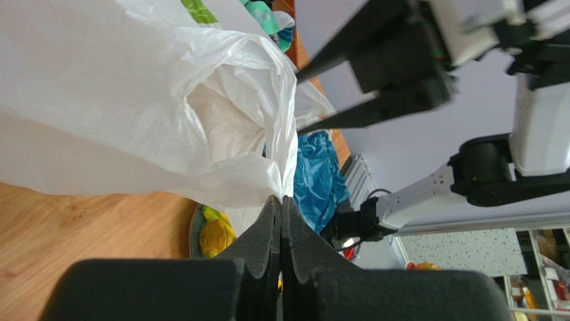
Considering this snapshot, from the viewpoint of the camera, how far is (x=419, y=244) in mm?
2625

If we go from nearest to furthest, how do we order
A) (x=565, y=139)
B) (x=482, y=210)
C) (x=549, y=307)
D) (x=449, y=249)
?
(x=565, y=139) → (x=482, y=210) → (x=449, y=249) → (x=549, y=307)

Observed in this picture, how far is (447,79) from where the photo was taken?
20.4 centimetres

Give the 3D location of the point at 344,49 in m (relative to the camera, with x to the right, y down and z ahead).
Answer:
(0.045, -0.084, 0.232)

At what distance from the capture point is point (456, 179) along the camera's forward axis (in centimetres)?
47.6

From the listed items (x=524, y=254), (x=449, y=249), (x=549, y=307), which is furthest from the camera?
(x=524, y=254)

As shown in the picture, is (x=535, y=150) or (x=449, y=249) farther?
(x=449, y=249)

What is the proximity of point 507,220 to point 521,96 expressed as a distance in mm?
702

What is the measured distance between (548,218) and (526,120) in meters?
0.670

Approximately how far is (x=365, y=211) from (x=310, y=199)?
128 millimetres

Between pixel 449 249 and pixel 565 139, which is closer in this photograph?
pixel 565 139

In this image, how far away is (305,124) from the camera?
0.852ft

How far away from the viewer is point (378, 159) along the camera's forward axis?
3.204 ft

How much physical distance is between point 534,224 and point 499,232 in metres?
1.777

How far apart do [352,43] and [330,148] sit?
1.705 feet

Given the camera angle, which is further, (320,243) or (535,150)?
(535,150)

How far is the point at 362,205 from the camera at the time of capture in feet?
2.284

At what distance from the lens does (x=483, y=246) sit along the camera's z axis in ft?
7.790

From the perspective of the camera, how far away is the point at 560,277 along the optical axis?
359.9 centimetres

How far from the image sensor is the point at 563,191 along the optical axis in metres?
0.394

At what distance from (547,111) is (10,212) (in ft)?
1.773

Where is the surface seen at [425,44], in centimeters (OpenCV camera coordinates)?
(8.9, -7.4, 19.5)

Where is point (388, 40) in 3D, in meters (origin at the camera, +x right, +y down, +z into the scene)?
(0.072, -0.083, 0.215)
